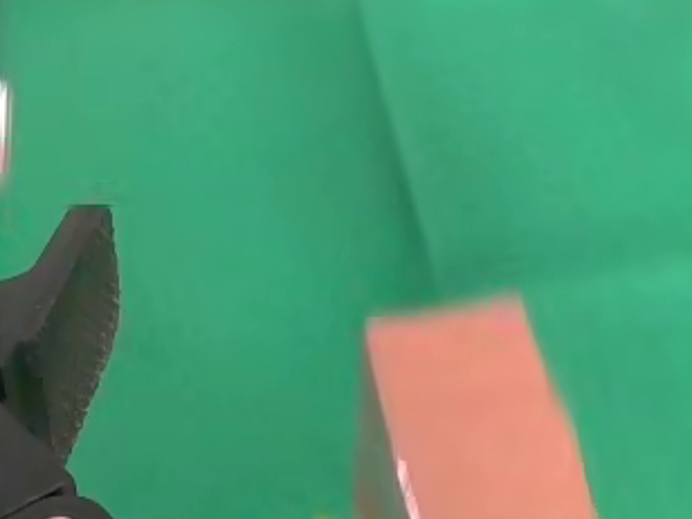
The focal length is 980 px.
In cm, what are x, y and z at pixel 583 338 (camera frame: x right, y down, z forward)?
(14.1, 4.6, 58.6)

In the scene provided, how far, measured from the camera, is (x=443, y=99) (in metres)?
0.69

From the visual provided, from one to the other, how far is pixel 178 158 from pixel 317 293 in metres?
0.15

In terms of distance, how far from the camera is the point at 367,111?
0.68 metres

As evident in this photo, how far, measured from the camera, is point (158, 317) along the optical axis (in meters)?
0.61

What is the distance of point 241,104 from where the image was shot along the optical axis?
692 mm

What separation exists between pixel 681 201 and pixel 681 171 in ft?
0.08

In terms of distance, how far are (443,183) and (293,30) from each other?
17.8 cm

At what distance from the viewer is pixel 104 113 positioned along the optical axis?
2.282 feet

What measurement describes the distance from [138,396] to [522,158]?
29.1 cm

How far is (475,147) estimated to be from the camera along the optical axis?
0.66 m

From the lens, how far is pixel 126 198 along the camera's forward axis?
657 mm

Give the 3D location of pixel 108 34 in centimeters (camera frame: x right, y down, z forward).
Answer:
(-17.9, -17.0, 73.4)

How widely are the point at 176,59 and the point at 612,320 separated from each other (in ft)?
1.19

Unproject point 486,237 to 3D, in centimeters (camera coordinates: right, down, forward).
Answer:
(9.0, -1.5, 62.5)

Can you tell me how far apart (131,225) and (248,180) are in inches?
3.21

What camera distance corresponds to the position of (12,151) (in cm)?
68.7

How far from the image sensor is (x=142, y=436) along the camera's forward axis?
567 mm
